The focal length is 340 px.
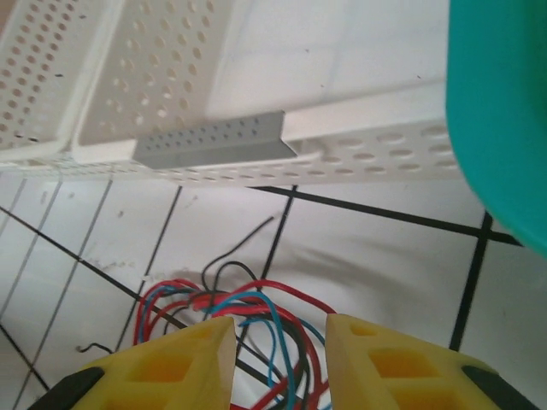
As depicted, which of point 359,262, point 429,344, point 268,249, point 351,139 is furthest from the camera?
point 268,249

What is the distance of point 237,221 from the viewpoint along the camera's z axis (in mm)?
217

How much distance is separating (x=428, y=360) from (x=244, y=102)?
213 millimetres

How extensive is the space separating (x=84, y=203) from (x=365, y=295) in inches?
11.34

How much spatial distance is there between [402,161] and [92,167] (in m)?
0.237

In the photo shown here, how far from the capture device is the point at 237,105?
0.807 ft

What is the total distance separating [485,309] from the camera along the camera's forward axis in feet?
0.438

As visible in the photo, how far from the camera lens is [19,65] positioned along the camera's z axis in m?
0.381

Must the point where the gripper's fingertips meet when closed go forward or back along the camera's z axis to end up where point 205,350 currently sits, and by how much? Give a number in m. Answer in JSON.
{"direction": "back", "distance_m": 0.023}

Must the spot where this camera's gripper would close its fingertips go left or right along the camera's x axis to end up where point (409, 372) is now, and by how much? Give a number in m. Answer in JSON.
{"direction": "right", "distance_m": 0.027}

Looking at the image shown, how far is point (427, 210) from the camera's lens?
156 millimetres

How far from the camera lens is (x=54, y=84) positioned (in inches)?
16.20

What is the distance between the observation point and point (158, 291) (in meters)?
0.225

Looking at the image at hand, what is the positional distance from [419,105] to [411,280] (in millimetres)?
91

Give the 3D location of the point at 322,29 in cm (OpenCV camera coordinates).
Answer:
(3.3, -11.9, 22.3)

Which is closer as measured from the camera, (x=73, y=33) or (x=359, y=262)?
(x=359, y=262)

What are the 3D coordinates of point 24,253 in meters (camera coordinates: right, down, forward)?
(-0.274, 0.049, 0.367)

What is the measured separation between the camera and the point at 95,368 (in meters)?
0.064

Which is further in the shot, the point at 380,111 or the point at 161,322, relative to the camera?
the point at 161,322

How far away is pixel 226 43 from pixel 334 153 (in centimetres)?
19.3

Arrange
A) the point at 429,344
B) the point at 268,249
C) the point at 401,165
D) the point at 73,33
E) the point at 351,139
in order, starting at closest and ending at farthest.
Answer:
the point at 429,344
the point at 351,139
the point at 401,165
the point at 268,249
the point at 73,33

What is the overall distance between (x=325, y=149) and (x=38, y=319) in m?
0.326

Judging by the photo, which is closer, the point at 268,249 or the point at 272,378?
the point at 272,378

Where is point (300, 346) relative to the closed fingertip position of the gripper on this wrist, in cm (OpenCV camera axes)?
(1.1, 3.0, 6.5)

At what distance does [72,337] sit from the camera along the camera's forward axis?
27.5 centimetres

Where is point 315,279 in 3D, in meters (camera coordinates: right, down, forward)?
(0.022, 0.037, 0.176)

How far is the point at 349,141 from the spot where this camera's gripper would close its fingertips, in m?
0.069
